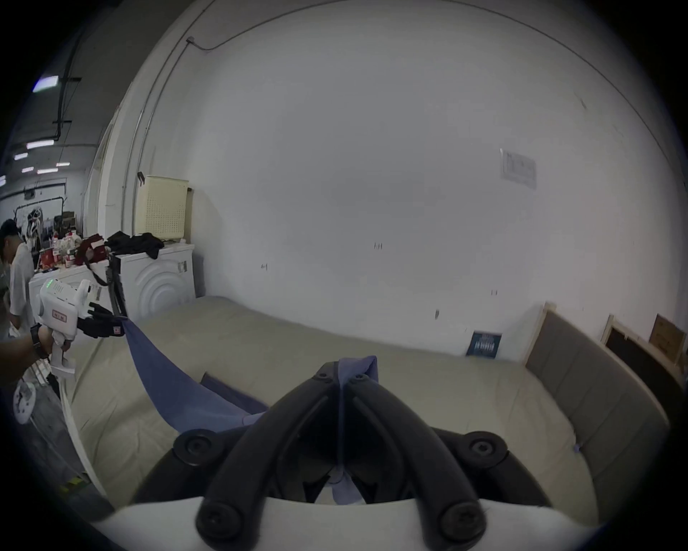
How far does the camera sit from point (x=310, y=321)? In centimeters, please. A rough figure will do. Roughly 112 cm from the viewpoint.
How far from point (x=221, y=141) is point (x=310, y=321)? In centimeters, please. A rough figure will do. Around 142 cm, point to point.
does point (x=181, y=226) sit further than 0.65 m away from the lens Yes.
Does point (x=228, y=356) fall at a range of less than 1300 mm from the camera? Yes.
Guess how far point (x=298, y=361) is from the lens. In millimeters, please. Depth: 749 mm.
